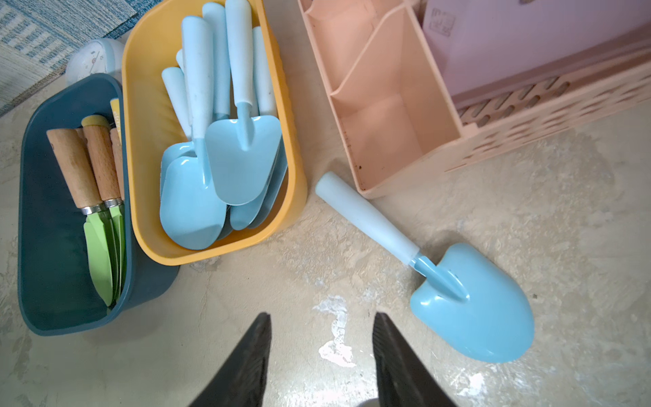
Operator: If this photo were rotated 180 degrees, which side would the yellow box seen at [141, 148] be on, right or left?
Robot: Right
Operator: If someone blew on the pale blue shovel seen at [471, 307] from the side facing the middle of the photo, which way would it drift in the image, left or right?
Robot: Right
